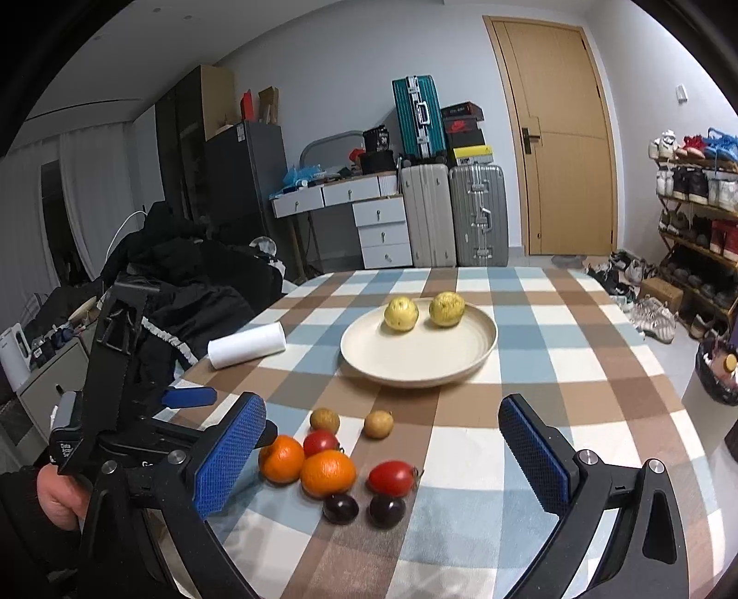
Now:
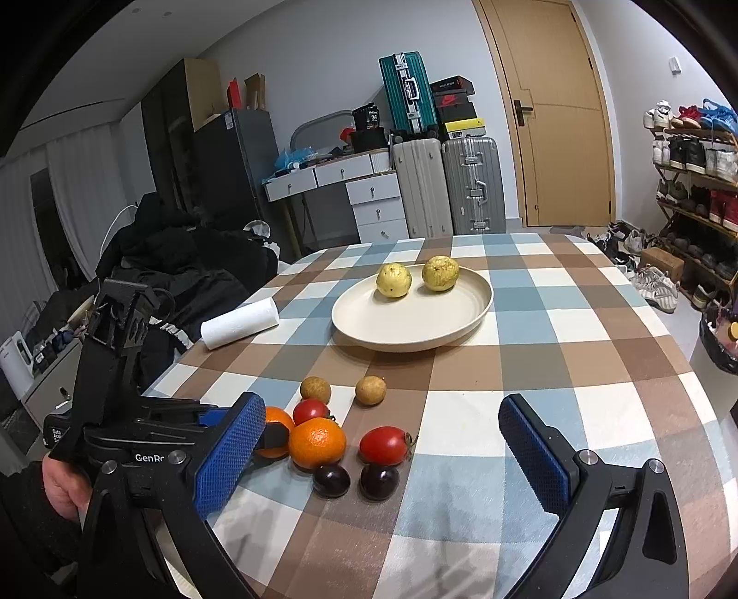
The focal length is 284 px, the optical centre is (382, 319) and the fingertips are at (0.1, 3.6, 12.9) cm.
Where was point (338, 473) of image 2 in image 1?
[348, 502]
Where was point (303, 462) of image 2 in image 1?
[314, 491]
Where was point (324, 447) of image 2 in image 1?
[336, 478]
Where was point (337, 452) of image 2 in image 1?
[347, 483]
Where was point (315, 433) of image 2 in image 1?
[328, 465]
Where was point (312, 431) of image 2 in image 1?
[325, 463]
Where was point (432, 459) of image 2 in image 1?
[436, 491]
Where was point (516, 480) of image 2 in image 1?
[513, 512]
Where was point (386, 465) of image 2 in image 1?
[393, 496]
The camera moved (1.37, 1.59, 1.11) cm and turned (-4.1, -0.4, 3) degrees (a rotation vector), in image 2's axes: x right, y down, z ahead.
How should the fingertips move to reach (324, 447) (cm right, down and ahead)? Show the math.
In image 1: (336, 478)
Lens distortion: significant, but it mostly cancels in the depth
Without the rotation = (336, 478) rotated by (4.1, 0.4, -3) degrees = (347, 454)
Disparity in x = 347 − 324 = 23 px
Pixels from centre = 347 − 382 = -35 px
Depth = (focal length × move right − pixels from centre × move ahead) / disparity = (284 × 1.37 − (-35) × 1.11) / 23 = (389.08 − (-38.85)) / 23 = 427.93 / 23 = 18.6 cm
Right of the camera ≈ -4.2 cm
Down from the camera ≈ 9.2 cm
Offset = (right, down, depth) − fingertips = (-4.2, 9.2, 18.6) − (0.1, 3.6, 12.9) = (-4.3, 5.6, 5.7) cm
Between the fingers? no
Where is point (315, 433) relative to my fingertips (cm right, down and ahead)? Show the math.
In image 1: (328, 465)
Lens distortion: significant, but it mostly cancels in the depth
Without the rotation = (328, 465) rotated by (4.1, 0.4, -3) degrees = (339, 442)
Disparity in x = 339 − 315 = 24 px
Pixels from centre = 339 − 382 = -43 px
Depth = (focal length × move right − pixels from centre × move ahead) / disparity = (284 × 1.37 − (-43) × 1.11) / 24 = (389.08 − (-47.73)) / 24 = 436.81 / 24 = 18.2 cm
Right of the camera ≈ -4.7 cm
Down from the camera ≈ 7.9 cm
Offset = (right, down, depth) − fingertips = (-4.7, 7.9, 18.2) − (0.1, 3.6, 12.9) = (-4.8, 4.3, 5.3) cm
Between the fingers? no
